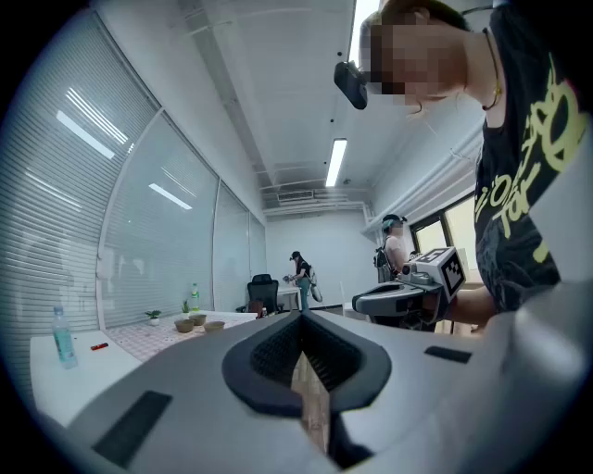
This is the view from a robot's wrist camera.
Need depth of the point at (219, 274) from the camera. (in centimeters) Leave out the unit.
154
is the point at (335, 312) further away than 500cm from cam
No.
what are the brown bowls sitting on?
the bowls are on a table with a checkered cloth.
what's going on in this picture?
a fisheye view past a gripper's dark jaws shows a bright white room with a few people working with gear and tables along the sides.
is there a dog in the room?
no, there isn't
